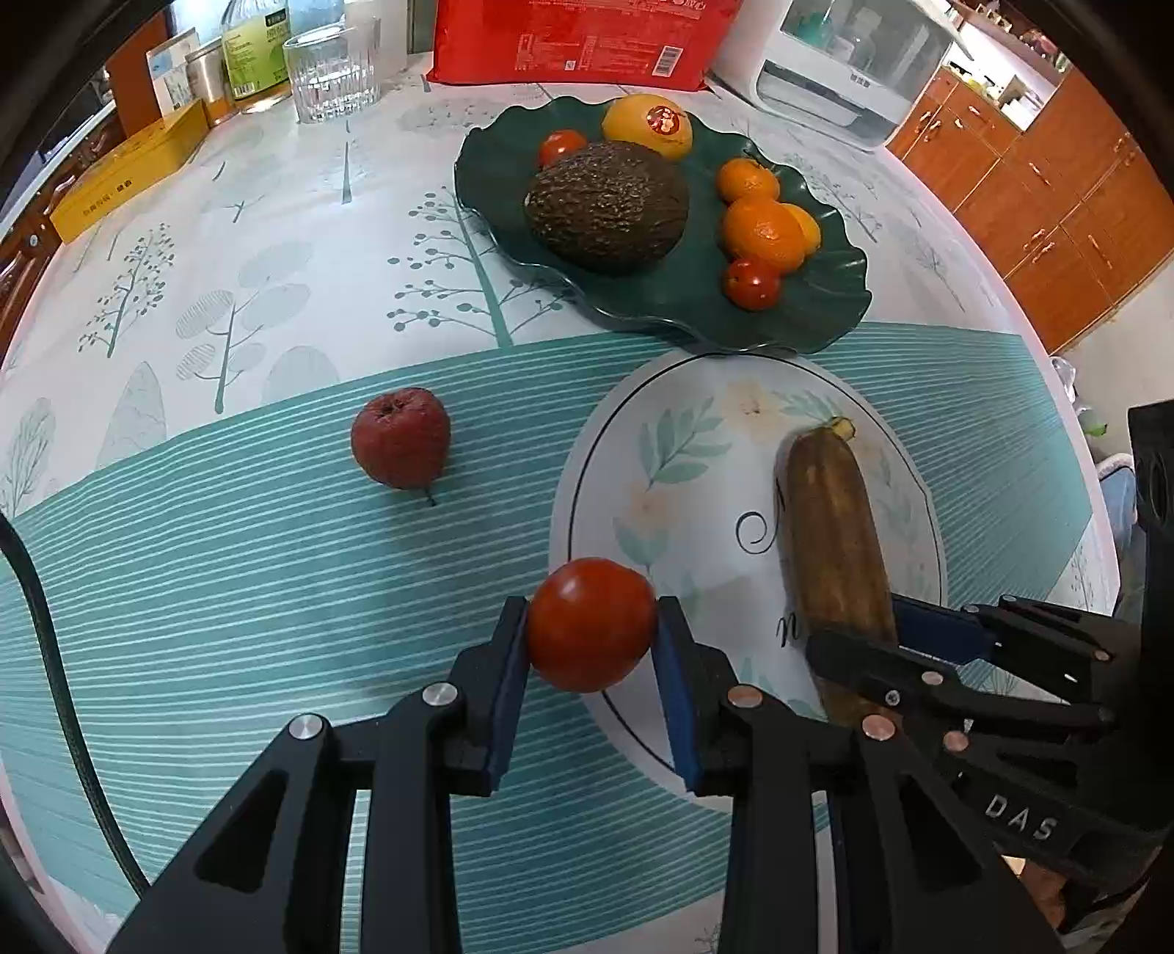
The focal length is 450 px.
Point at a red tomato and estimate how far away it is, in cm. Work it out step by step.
Location: (593, 614)
Endpoints: (526, 625), (656, 625)
Size in the image = 656 - 526 = 130 px
Physical size ~ 3.3 cm
Distance = focal length * physical size / size in the image = 450 * 3.3 / 130 = 11.4 cm
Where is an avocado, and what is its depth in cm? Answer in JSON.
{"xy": [609, 207], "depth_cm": 14.6}
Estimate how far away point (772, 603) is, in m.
0.16
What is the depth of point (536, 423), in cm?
16.5
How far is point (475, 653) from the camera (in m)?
0.10
